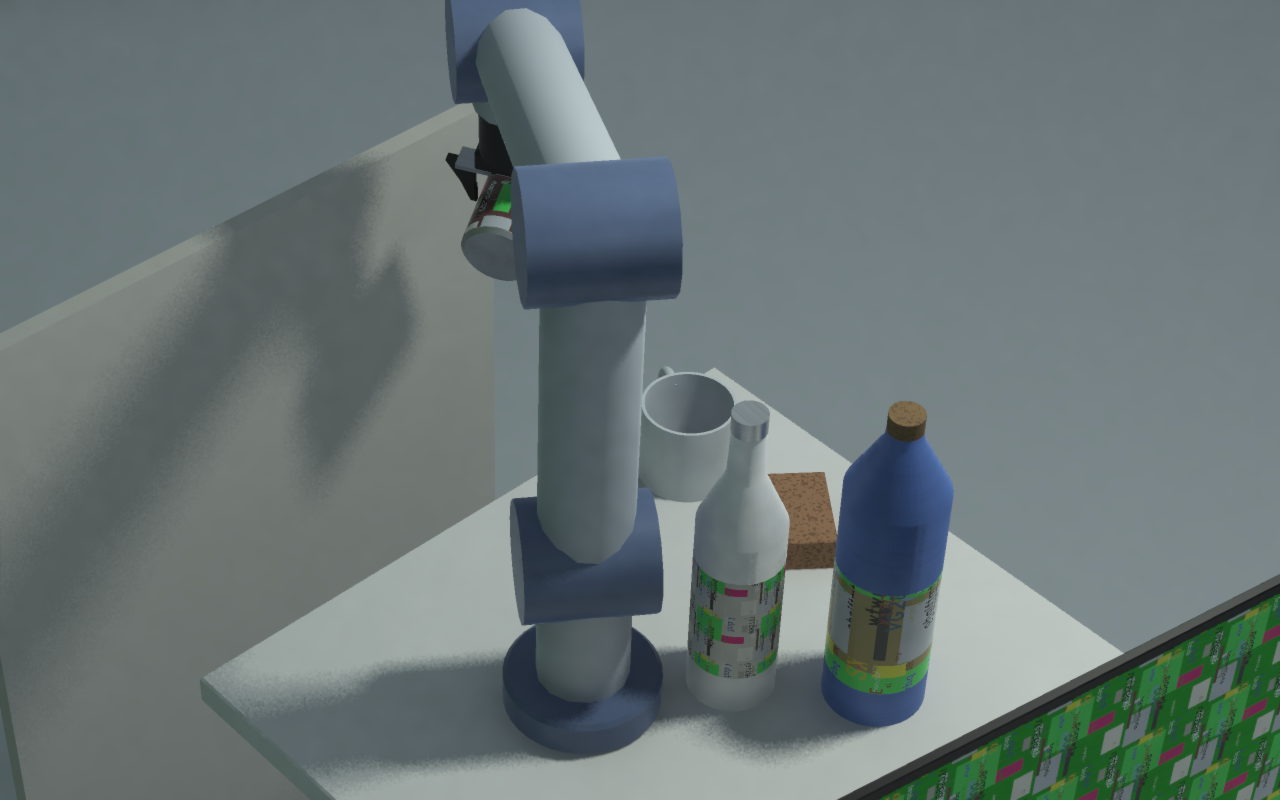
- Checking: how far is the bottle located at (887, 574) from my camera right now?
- 2.17 m
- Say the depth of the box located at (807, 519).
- 2.42 m
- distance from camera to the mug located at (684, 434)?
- 2.43 m
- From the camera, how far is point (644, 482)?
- 2.50 m
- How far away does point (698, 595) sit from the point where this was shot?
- 2.23 m
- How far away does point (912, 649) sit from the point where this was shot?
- 2.23 m
